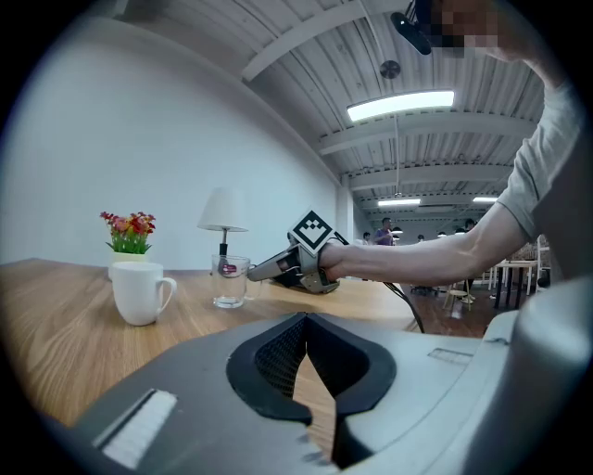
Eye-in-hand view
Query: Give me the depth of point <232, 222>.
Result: Roughly 17.4 in
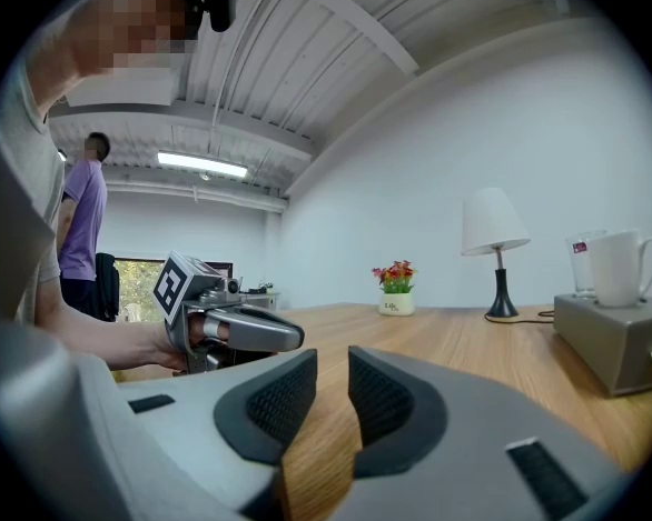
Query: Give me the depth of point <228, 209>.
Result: Roughly 125.7 in
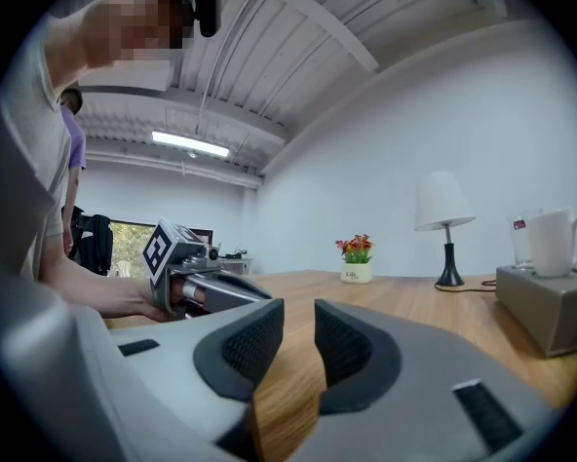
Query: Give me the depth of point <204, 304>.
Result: Roughly 5.5 in
